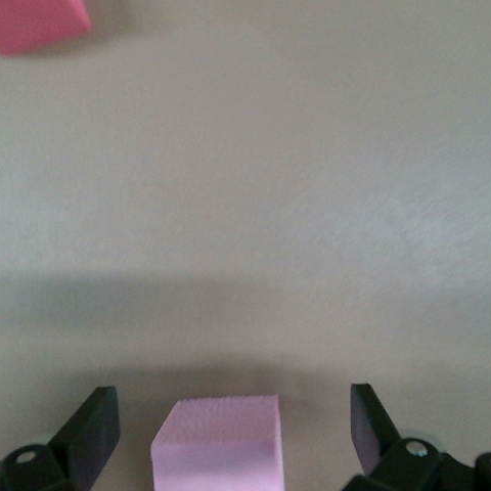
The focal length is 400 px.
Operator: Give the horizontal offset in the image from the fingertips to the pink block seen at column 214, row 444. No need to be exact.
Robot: Left by 1cm
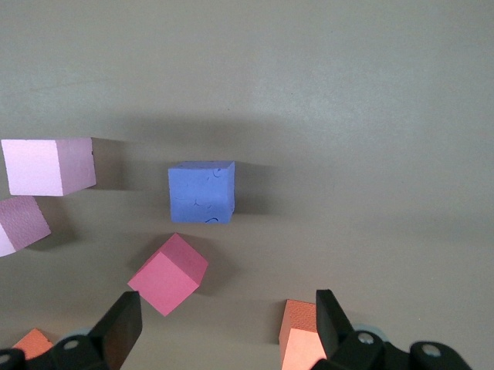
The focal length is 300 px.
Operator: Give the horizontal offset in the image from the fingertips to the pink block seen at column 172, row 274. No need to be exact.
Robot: Left by 7cm
